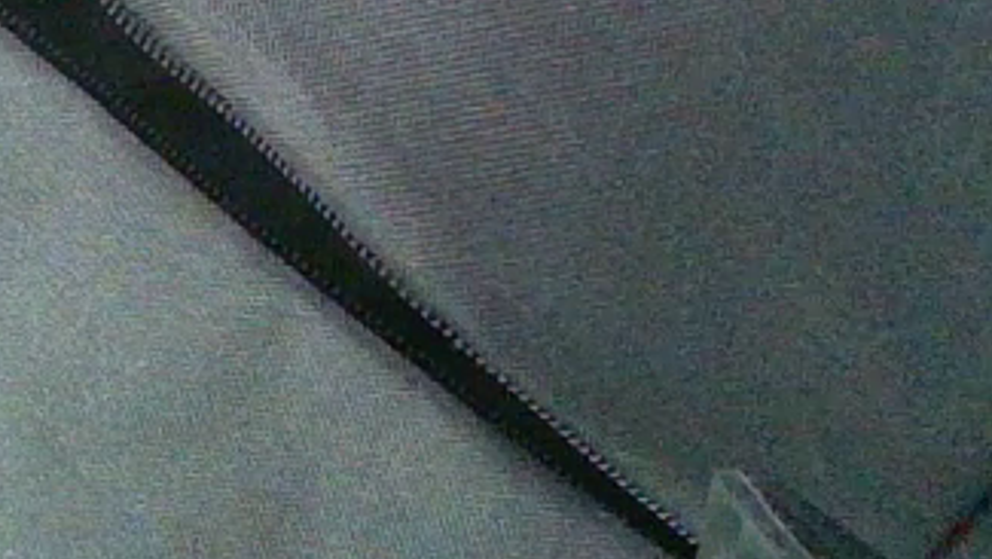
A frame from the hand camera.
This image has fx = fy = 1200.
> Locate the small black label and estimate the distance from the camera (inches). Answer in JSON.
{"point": null, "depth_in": null}
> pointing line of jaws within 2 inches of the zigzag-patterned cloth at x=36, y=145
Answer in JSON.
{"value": null}
